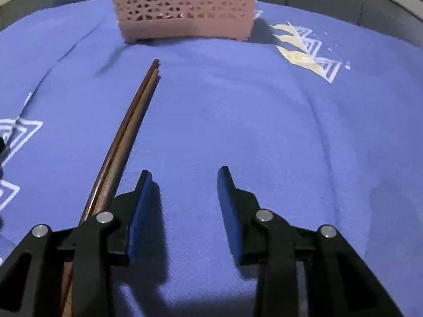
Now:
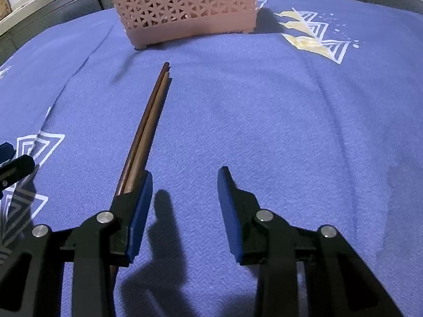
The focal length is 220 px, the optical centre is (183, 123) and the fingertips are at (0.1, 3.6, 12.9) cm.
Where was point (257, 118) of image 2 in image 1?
[247, 126]
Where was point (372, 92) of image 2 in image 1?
[360, 115]
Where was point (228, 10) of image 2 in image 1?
[225, 16]
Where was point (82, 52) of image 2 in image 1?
[70, 38]
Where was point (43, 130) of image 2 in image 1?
[22, 116]
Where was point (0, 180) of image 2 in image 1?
out of view
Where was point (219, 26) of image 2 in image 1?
[214, 30]
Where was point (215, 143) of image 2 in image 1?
[202, 146]
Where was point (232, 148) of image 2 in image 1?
[220, 153]
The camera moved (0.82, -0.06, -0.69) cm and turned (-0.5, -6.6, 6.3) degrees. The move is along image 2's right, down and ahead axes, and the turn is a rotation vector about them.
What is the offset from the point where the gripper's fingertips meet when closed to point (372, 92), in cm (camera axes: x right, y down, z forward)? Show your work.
Match in image 1: (360, 115)
Lens distortion: too large to triangulate
Depth by eye ≈ 14.0 cm
Right of the camera ≈ 16.6 cm
Down from the camera ≈ -2.7 cm
From the fingertips = (right, down, depth) − fingertips = (16.6, -2.7, 14.0) − (0.1, 3.6, 12.9) = (16.5, -6.3, 1.1) cm
Between the fingers? no
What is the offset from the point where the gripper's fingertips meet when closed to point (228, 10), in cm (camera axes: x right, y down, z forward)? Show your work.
Match in image 1: (225, 16)
Lens distortion: too large to triangulate
Depth by eye ≈ 21.4 cm
Right of the camera ≈ 4.9 cm
Down from the camera ≈ -12.2 cm
From the fingertips = (right, down, depth) − fingertips = (4.9, -12.2, 21.4) − (0.1, 3.6, 12.9) = (4.8, -15.8, 8.5) cm
Between the fingers? no
